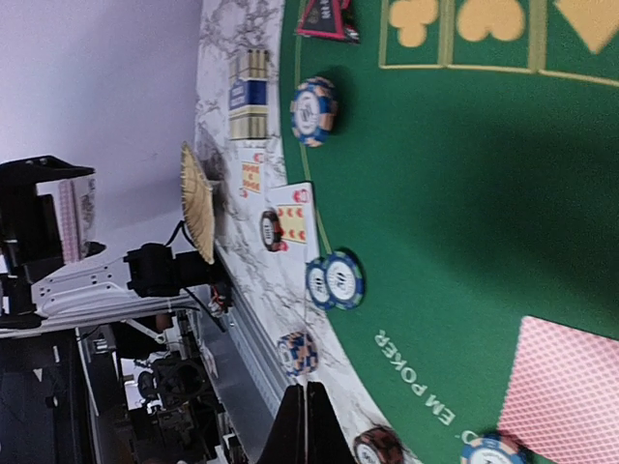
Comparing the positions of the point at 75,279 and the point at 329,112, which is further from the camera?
the point at 75,279

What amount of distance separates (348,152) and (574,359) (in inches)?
6.49

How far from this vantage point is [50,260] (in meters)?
0.23

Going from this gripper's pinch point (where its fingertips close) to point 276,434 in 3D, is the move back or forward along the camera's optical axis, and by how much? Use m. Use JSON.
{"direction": "back", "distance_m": 0.027}

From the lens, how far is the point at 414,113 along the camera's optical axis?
15.0 cm

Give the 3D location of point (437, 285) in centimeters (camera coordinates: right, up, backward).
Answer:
(6.6, -2.7, -15.2)

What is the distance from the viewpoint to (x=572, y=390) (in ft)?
0.29

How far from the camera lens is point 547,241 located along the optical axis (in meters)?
0.10

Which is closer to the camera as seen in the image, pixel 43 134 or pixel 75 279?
pixel 75 279

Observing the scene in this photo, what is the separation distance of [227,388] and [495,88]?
741 millimetres

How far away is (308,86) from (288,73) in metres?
0.07

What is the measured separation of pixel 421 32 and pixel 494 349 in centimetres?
15.1

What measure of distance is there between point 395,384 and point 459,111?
0.16 metres

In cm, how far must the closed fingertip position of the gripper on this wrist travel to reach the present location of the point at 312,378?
21.6

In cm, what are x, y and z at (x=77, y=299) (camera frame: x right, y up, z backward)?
(-36.8, -11.4, -45.6)

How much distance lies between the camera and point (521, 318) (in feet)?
0.37

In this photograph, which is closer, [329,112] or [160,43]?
[329,112]

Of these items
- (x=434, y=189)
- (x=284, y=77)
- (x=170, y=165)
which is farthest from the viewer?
(x=170, y=165)

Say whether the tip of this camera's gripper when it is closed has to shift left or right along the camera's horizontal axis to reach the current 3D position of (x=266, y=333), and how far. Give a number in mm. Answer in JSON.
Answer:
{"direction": "left", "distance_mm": 43}

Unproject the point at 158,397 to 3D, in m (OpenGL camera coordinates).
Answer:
(-1.261, -1.478, -2.494)

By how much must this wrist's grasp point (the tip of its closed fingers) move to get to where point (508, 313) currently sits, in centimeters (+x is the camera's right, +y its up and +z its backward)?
(8.5, 1.7, -2.4)

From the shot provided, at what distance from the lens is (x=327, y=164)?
0.736ft

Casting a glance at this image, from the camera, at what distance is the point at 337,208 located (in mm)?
220

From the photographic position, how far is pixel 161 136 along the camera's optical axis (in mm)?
637

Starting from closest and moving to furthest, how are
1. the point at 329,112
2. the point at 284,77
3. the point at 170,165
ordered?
the point at 329,112 → the point at 284,77 → the point at 170,165

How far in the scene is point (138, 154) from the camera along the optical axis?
2.077 ft

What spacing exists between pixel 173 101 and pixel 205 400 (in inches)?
116.00
